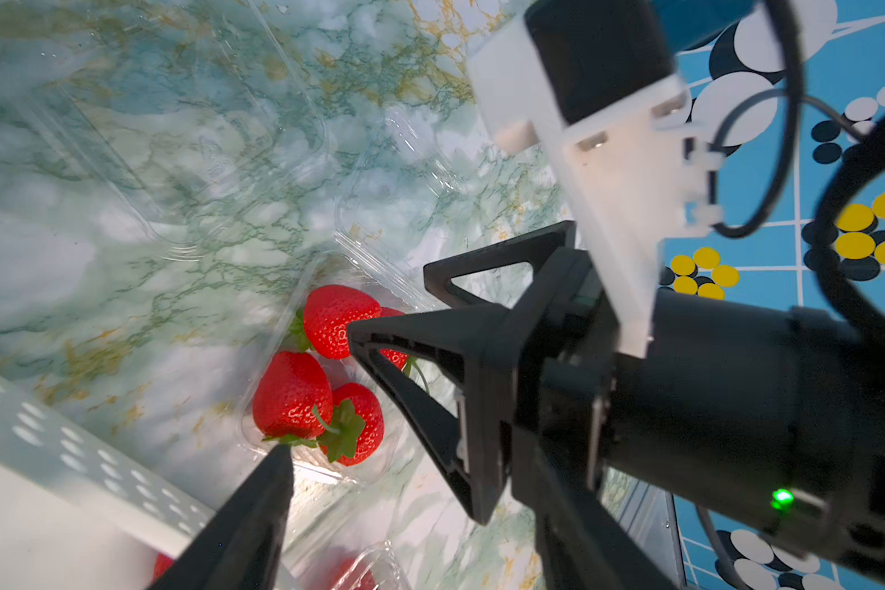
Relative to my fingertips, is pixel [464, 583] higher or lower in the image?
lower
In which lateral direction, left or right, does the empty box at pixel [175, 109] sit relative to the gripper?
left
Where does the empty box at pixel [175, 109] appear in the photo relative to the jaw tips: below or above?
above
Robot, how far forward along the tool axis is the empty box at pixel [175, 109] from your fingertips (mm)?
132
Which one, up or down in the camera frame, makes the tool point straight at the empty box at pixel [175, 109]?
up
